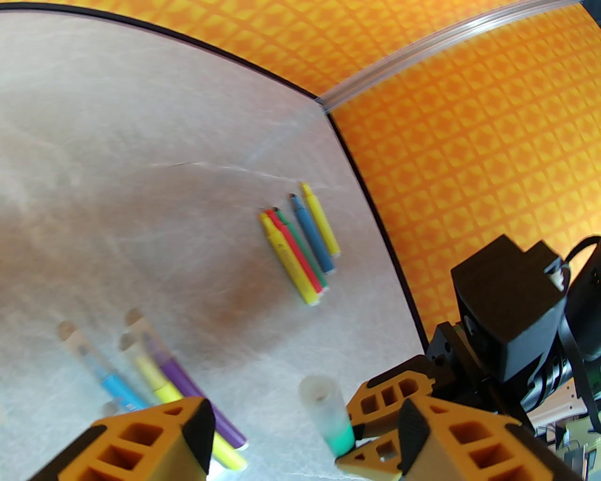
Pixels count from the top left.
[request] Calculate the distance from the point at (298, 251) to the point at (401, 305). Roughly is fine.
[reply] around 360mm
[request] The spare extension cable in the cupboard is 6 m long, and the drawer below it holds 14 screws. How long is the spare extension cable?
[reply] 6 m
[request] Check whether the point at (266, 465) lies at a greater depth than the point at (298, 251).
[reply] no
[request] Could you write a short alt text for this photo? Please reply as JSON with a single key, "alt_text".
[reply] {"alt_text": "Colourful pens scattered on a pale tabletop beside orange patterned panels, with robot gripper fingers in the foreground"}
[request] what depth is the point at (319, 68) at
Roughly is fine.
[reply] around 632mm
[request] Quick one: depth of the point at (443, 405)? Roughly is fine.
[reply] around 77mm
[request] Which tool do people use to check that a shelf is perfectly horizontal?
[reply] A spirit level
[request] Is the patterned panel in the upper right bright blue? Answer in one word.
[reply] No
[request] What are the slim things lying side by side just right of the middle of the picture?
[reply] Coloured marker pens
